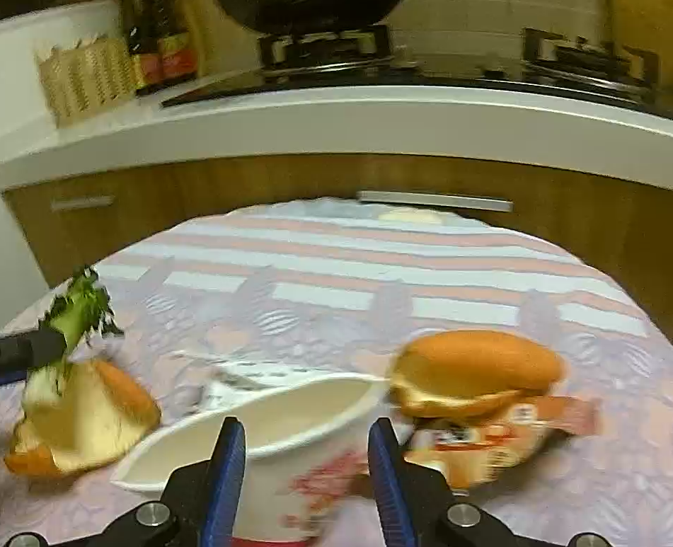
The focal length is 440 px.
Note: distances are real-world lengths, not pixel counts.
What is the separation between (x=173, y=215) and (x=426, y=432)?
42.8 centimetres

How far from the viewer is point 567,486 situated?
166 mm

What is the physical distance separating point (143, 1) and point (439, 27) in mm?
630

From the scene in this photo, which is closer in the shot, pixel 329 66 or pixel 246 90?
pixel 246 90

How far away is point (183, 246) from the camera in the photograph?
0.39 metres

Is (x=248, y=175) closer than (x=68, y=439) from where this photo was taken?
No

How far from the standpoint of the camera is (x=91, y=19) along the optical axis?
2.258 ft

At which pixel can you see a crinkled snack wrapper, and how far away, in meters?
(509,435), 0.171 meters

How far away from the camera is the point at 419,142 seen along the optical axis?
1.211ft

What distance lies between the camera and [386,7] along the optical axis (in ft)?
1.86

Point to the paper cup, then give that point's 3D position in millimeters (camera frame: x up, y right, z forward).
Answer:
(290,435), at (-56, -16, 144)

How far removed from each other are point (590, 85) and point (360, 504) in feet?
1.77

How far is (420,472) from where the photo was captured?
92 millimetres

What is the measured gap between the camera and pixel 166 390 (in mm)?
243

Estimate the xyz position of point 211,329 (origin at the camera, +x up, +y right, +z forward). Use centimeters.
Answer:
(-3.7, -8.4, 28.5)

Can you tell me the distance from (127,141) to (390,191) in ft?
1.01

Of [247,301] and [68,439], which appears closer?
[68,439]

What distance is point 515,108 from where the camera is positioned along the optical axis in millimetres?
324

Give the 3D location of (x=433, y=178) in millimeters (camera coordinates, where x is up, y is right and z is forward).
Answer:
(89, 90, 394)
